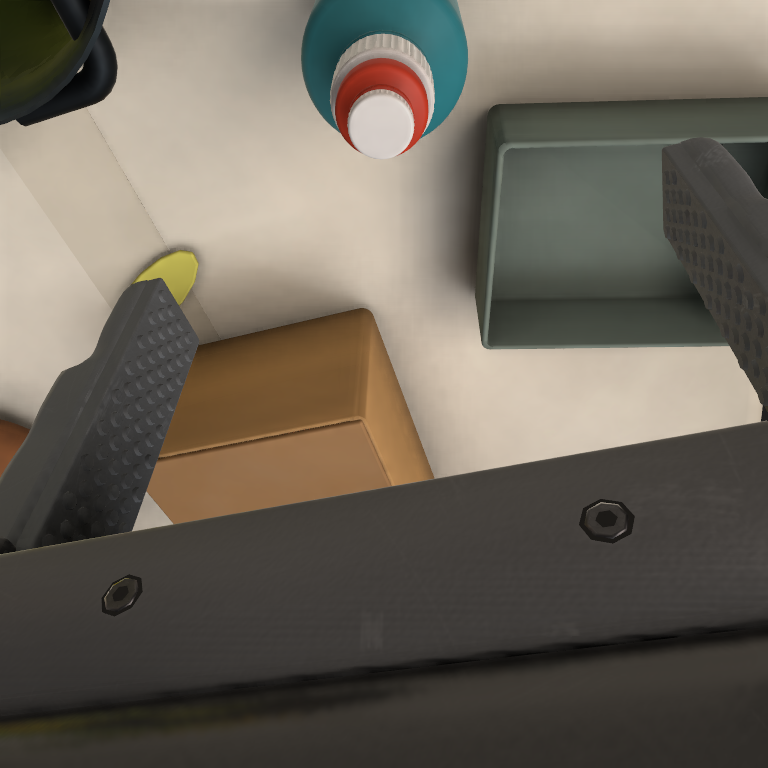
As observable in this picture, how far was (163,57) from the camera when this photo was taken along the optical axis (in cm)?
29.8

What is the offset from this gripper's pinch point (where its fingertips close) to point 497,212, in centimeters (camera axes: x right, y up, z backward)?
(4.5, 4.6, -14.4)

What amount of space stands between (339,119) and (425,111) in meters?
0.024

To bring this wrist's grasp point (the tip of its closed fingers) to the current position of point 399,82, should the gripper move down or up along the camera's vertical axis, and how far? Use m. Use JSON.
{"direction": "up", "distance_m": 0.051}

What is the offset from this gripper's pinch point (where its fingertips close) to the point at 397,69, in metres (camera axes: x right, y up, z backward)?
(-0.001, 0.054, -0.027)

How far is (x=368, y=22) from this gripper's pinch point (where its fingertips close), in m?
0.091

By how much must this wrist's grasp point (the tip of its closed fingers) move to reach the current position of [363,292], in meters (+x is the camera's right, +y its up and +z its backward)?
(-0.016, 0.022, -0.228)

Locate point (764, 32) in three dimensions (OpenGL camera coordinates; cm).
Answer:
(16.2, 14.9, -28.6)

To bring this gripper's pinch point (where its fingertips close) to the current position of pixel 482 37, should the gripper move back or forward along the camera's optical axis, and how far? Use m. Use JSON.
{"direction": "forward", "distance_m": 0.138}

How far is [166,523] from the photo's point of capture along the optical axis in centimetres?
53.2

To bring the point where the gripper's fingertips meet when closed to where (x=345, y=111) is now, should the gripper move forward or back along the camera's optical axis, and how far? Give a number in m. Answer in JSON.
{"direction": "forward", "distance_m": 0.033}

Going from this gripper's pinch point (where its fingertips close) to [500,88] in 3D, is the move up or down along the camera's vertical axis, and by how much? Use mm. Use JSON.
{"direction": "up", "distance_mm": 104}

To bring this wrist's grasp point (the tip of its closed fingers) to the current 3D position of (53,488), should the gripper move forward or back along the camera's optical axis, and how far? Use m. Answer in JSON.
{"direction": "back", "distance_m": 0.042}

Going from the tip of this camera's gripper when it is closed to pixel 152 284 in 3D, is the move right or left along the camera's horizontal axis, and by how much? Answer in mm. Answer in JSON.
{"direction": "left", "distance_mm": 58}

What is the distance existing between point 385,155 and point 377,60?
2.5cm

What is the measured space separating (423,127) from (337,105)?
0.080 ft

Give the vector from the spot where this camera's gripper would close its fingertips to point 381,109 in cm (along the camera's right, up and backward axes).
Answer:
(-0.5, 4.2, -2.4)

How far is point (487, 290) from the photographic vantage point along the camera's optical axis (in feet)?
1.063

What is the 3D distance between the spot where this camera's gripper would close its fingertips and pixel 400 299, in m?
0.232

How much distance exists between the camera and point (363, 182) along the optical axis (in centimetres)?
33.6
